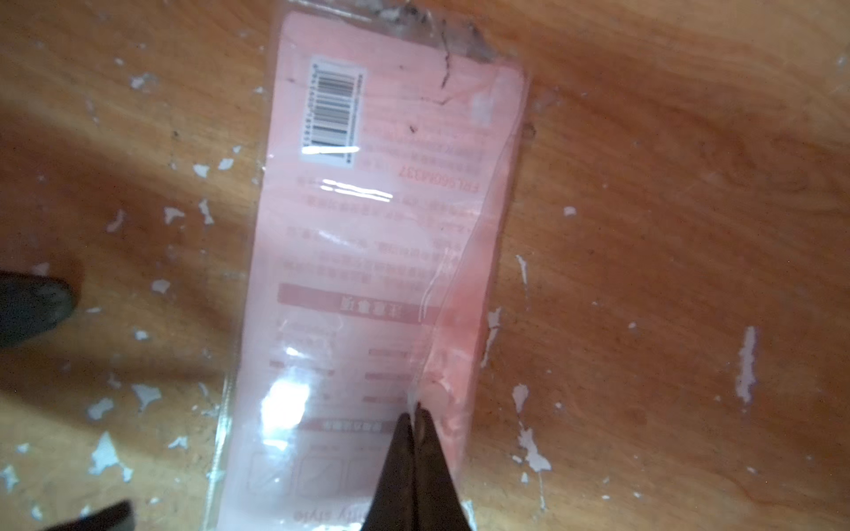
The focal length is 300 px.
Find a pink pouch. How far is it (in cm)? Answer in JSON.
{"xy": [394, 139], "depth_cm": 10.1}
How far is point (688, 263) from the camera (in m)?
0.114
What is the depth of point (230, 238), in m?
0.101
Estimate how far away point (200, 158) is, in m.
0.099
